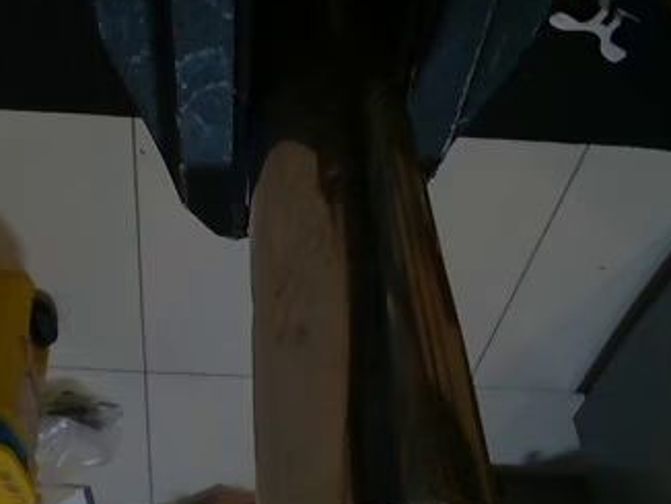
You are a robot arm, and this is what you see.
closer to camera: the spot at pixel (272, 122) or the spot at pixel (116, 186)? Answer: That's the spot at pixel (272, 122).
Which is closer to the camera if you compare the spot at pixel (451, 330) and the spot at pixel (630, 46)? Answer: The spot at pixel (451, 330) is closest.
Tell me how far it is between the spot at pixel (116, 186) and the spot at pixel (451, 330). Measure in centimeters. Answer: roughly 85.2 centimetres
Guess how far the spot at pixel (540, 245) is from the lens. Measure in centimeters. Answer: About 98.8 centimetres.
